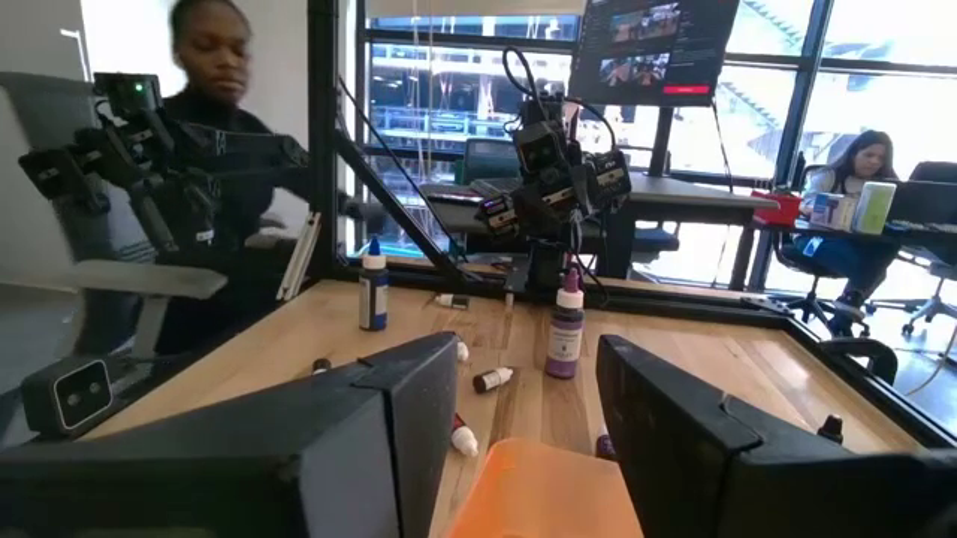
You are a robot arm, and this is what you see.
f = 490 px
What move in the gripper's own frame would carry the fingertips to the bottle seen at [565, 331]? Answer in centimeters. 7.1 cm to the right, 18.8 cm down, 36.7 cm forward
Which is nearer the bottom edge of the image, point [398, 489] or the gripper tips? Point [398, 489]
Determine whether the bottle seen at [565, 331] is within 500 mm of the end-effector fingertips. Yes
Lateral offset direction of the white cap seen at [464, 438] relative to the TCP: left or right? Left
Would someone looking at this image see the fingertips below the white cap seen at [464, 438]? No
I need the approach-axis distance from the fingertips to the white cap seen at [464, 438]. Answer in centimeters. 22.5 cm
